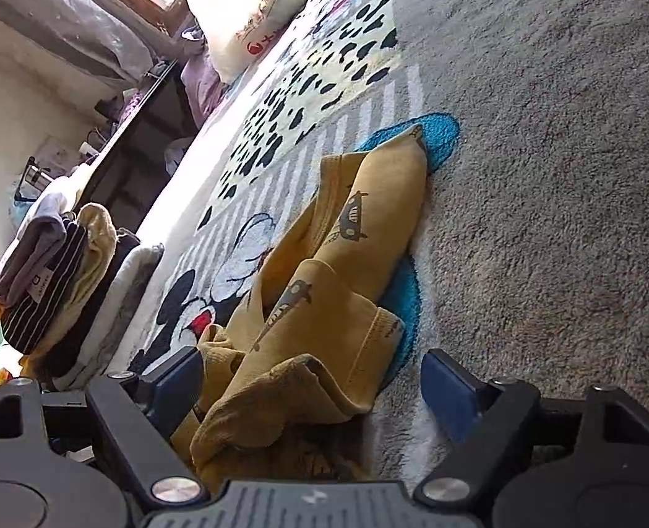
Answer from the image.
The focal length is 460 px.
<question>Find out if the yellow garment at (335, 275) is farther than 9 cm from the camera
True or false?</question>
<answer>true</answer>
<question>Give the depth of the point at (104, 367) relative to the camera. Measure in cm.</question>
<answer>~54.3 cm</answer>
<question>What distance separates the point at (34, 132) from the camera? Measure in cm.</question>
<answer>~191.5 cm</answer>
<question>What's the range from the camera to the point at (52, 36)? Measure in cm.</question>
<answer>~166.6 cm</answer>
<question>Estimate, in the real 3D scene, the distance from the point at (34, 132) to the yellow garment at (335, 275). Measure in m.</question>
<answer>~2.361 m</answer>
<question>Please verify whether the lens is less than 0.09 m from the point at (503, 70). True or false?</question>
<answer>false</answer>
